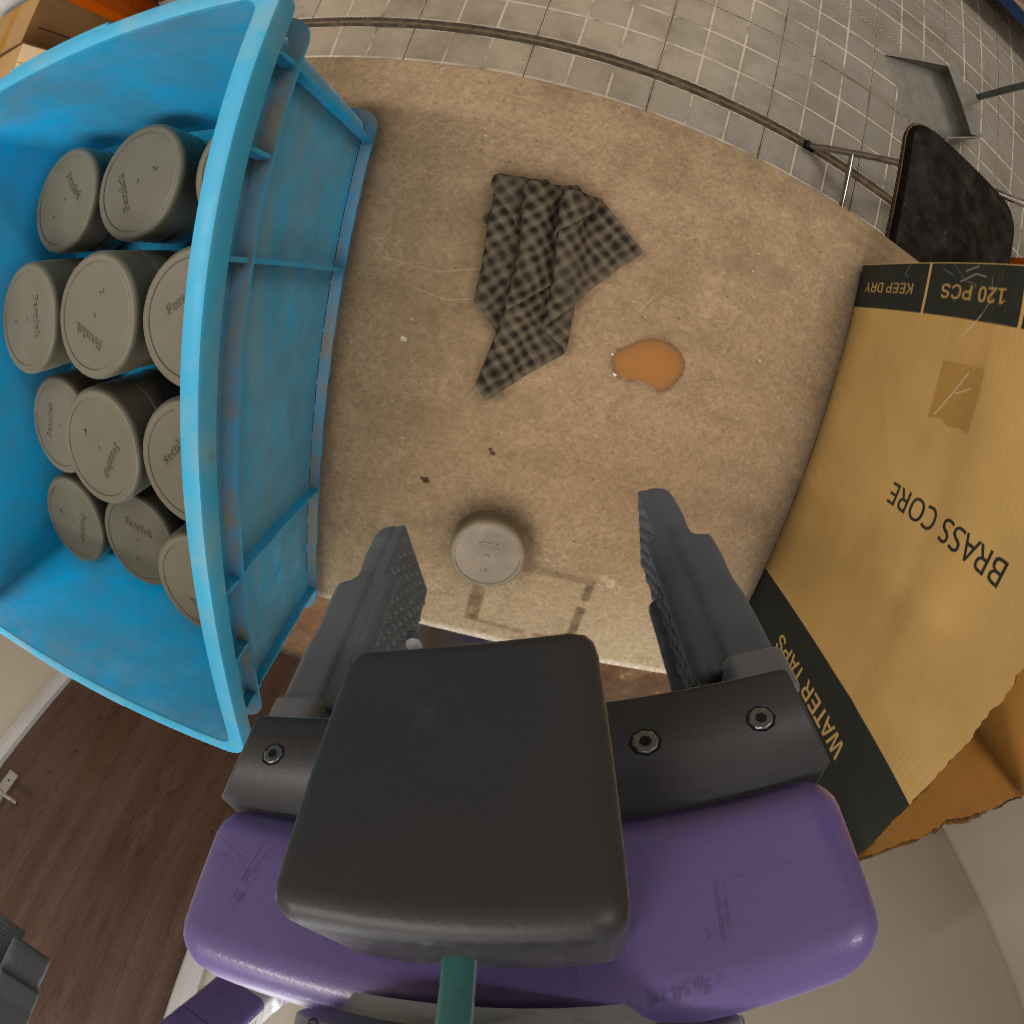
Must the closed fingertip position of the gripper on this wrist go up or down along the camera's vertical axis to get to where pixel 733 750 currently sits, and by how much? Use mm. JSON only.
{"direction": "down", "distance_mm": 23}

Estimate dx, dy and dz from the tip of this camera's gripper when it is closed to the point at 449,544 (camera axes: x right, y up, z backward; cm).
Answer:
(-7.0, -2.3, -33.9)

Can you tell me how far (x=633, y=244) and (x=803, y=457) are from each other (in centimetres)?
29.6

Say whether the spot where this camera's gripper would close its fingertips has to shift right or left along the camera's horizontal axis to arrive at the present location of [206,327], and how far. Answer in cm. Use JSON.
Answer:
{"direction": "left", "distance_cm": 16.6}

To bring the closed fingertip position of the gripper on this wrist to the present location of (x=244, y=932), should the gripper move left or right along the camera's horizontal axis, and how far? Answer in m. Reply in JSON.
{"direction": "left", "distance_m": 0.040}

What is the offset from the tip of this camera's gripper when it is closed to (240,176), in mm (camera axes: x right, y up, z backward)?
(-148, 187, -24)

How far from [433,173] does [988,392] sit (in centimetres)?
49.5

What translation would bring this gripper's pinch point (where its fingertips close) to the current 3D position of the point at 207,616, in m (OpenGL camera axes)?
(-0.215, -0.062, -0.123)

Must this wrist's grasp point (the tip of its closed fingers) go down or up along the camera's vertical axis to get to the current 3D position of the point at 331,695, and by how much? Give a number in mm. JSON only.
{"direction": "down", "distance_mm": 29}

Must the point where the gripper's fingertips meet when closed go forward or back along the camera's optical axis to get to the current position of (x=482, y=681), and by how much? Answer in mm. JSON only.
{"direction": "back", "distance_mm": 108}

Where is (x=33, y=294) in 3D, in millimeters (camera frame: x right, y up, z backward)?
(-481, 218, -273)

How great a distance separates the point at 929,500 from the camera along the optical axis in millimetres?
276

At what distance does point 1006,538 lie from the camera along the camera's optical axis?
194 mm

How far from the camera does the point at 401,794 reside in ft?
0.127

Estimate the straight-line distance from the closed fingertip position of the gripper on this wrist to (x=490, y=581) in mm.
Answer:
358

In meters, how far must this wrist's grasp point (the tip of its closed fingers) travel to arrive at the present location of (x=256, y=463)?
0.282

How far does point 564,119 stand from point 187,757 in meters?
1.655

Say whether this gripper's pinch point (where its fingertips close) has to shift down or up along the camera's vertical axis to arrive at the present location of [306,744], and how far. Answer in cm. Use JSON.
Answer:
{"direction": "down", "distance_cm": 2.9}

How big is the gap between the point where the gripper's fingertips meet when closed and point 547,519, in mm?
352

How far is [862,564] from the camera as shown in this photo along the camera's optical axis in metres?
0.348
